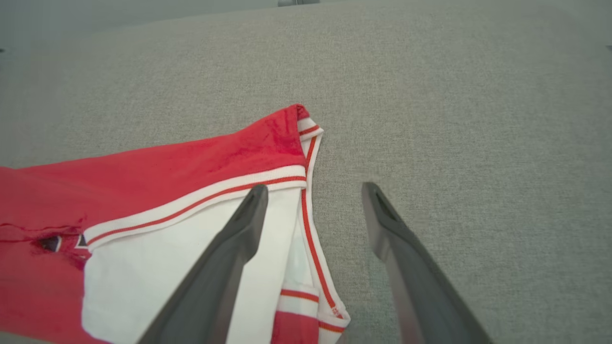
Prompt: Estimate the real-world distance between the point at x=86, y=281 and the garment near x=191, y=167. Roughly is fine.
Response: ~10 cm.

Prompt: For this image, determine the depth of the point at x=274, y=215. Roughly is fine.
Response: ~17 cm.

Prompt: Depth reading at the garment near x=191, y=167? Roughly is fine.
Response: ~18 cm.

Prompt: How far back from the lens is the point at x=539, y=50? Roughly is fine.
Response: ~24 cm.

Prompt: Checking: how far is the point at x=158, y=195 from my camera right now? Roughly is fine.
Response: ~18 cm.

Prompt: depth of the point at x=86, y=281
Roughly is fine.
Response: ~14 cm.

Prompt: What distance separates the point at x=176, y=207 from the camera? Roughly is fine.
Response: ~17 cm.

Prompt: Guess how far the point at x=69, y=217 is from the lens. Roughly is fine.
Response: ~17 cm.

